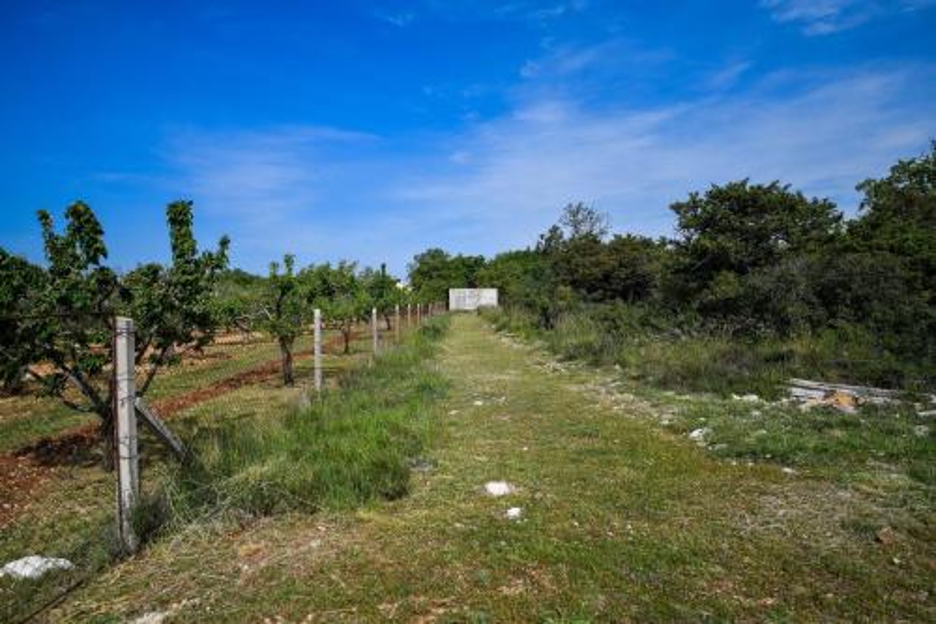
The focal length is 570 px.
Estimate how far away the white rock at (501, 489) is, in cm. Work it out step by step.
Opposite edges: (484, 488), (515, 488)
Real size ≈ 25.6 cm
Size in the image = 515 - 484 = 31 px
Depth = focal length * real size / size in the image = 570 * 25.6 / 31 = 470.7 cm
